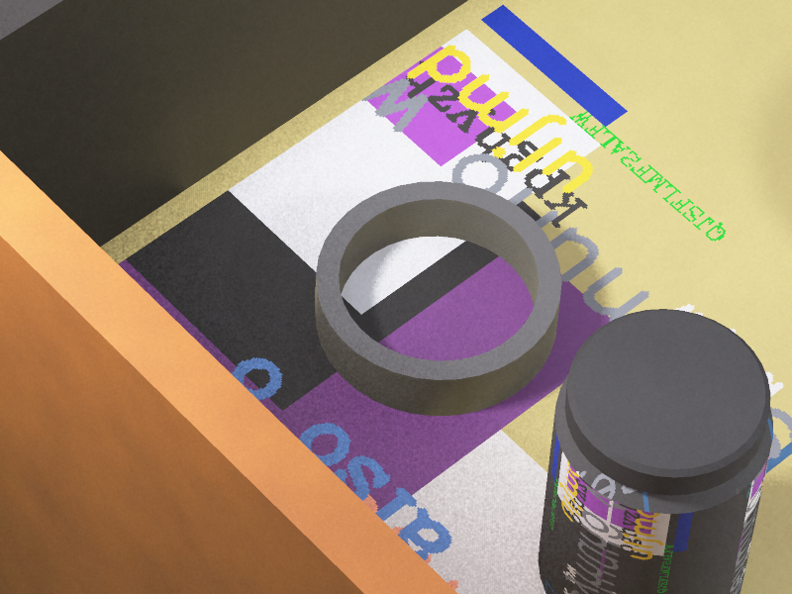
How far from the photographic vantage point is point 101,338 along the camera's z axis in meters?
1.038

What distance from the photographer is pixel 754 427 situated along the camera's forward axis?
1.183 m

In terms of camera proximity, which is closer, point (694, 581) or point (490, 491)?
point (694, 581)

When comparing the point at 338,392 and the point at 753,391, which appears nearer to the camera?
the point at 753,391

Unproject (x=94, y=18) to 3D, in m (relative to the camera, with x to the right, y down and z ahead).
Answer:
(-0.108, -0.100, 1.260)

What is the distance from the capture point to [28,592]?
123.4 centimetres

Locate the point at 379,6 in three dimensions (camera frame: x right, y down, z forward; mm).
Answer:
(-7, -116, 1398)

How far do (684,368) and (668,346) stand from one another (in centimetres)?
1.0

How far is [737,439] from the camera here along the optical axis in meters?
1.180

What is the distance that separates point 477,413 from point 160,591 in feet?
0.772

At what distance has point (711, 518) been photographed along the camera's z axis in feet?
3.917

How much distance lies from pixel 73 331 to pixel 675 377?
0.238m

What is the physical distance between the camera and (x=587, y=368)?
3.921ft

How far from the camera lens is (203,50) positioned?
1.327 m

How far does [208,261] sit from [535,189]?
133mm

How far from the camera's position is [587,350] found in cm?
119.9

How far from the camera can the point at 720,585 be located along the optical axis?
4.068 ft

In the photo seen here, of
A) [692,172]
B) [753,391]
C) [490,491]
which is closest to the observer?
[753,391]

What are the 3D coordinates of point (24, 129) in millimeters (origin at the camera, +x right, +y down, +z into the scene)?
(-135, -61, 1275)

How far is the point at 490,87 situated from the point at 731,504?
28.4 cm

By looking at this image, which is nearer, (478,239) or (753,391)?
(753,391)

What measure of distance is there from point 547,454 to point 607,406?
133mm

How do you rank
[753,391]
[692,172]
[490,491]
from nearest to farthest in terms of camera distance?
[753,391], [490,491], [692,172]
